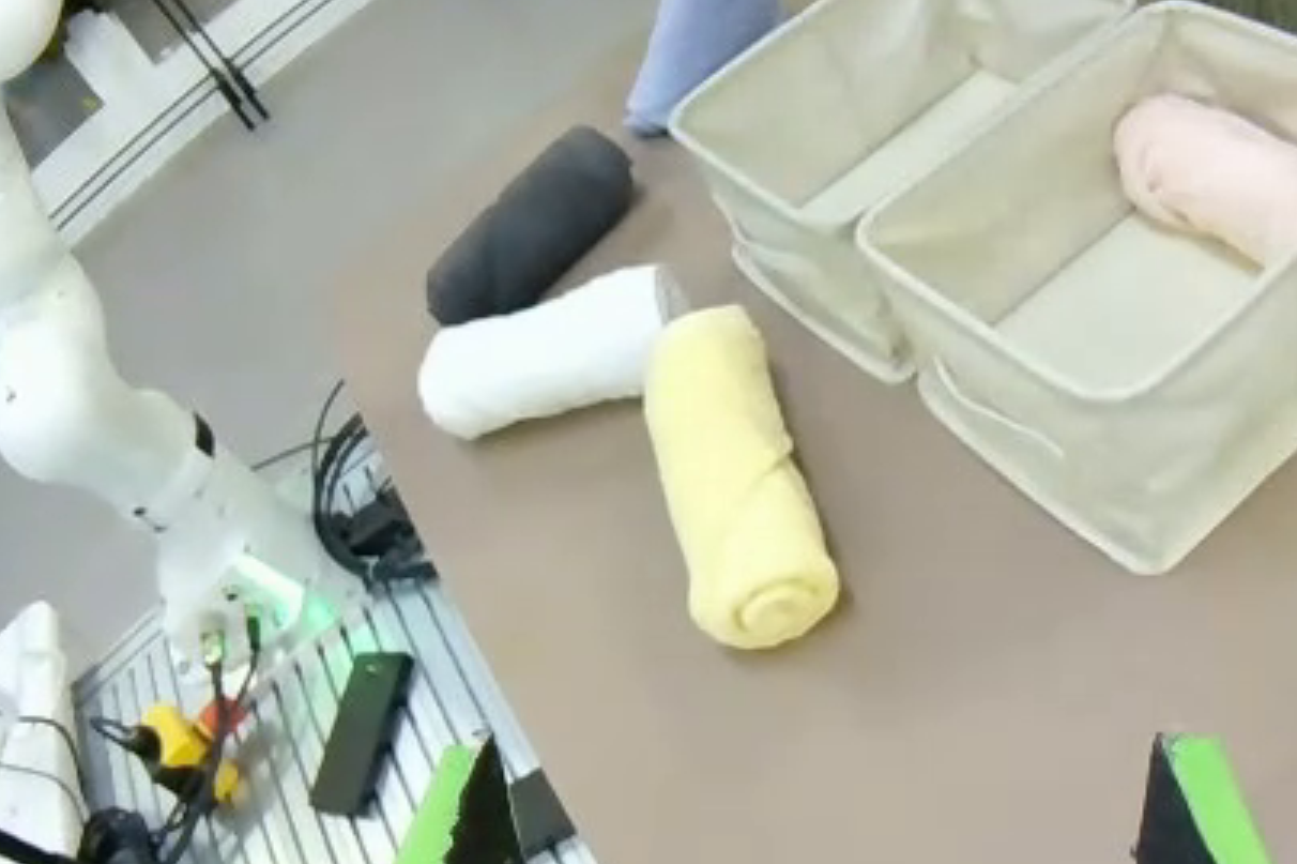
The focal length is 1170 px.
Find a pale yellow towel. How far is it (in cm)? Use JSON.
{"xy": [762, 576], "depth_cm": 62.7}
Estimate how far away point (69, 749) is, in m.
1.006
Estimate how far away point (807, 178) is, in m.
0.895
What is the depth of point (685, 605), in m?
0.722
